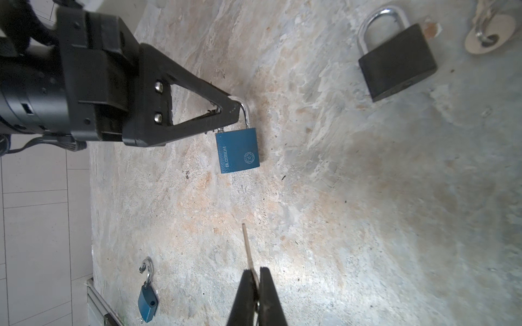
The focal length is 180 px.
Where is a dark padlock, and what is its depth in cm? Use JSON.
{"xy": [395, 67], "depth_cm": 11.0}
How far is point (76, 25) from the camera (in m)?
0.097
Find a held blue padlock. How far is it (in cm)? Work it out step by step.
Location: (237, 151)
Opposite edges: (215, 136), (255, 130)
Apparent size = √((255 − 215)² + (136 − 130)²) = 40 px
True size ≈ 3.7 cm
Distance = focal length × true size ÷ apparent size = 180 × 3.7 ÷ 40 = 16.6 cm
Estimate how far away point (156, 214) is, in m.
0.319
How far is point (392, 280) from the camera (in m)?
0.123
